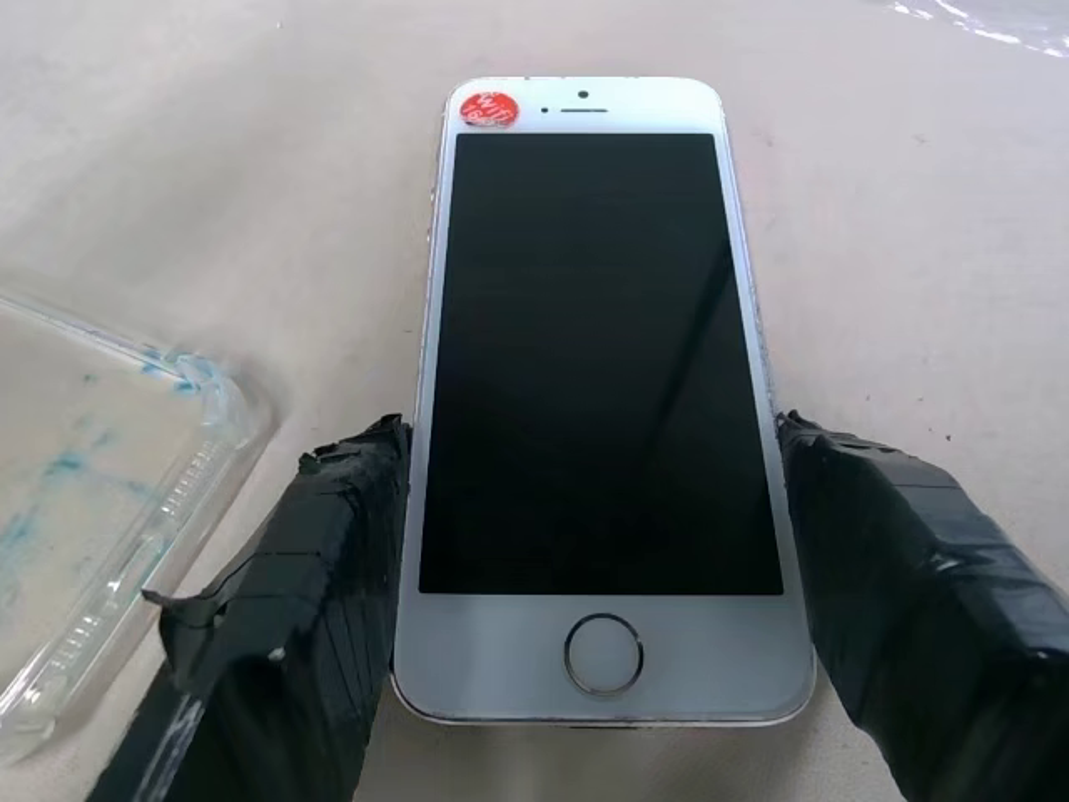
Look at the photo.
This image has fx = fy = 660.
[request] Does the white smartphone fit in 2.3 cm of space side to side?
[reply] no
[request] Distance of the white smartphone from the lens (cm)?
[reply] 10.3 cm
